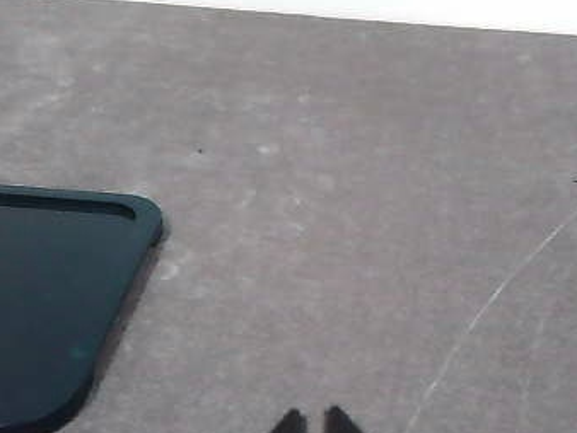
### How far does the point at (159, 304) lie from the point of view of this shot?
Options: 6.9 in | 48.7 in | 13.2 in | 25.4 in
13.2 in

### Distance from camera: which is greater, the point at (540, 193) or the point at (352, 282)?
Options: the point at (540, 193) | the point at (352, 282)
the point at (540, 193)

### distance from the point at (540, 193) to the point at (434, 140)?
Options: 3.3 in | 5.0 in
3.3 in

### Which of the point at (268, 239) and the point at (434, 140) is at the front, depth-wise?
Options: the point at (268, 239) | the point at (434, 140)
the point at (268, 239)

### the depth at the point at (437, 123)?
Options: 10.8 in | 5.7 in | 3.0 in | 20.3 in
20.3 in

